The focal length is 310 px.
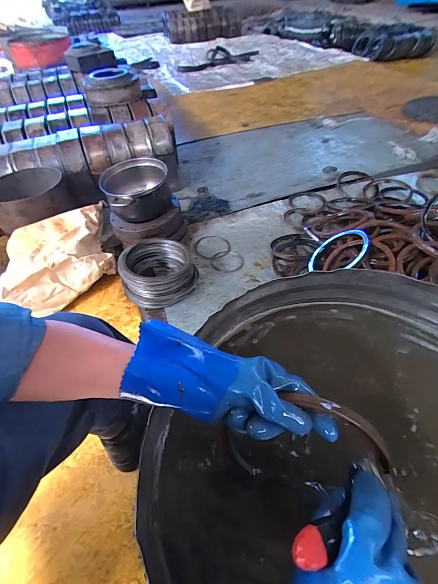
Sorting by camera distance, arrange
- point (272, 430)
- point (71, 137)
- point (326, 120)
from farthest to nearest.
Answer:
point (326, 120) → point (71, 137) → point (272, 430)

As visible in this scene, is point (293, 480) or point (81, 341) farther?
point (293, 480)

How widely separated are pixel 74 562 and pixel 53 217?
0.944 meters

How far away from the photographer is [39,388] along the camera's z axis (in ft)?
1.039

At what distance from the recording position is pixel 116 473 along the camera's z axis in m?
0.706

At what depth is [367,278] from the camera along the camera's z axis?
1.808 ft

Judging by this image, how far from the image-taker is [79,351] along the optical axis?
32.8 centimetres

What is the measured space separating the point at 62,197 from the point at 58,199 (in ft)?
0.097

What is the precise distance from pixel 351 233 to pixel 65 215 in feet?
3.154

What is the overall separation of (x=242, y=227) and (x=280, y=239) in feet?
0.578

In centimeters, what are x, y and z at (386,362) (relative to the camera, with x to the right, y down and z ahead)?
(28.4, 12.0, 52.1)

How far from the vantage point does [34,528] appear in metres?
0.647

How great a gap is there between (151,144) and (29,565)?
1482 mm

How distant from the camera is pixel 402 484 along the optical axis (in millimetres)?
411

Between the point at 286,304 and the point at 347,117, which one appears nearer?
the point at 286,304

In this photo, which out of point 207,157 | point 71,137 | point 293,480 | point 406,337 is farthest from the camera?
point 207,157

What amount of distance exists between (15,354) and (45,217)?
3.033 feet

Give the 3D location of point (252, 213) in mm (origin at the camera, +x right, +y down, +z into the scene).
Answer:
(140, -332, 1302)

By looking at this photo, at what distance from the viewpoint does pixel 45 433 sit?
14.51 inches

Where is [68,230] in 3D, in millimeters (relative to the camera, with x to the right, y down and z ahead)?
(-511, -209, 1049)

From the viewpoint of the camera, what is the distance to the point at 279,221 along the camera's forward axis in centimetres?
128.9

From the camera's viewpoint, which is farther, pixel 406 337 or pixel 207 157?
pixel 207 157

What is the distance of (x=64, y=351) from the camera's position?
1.063 feet
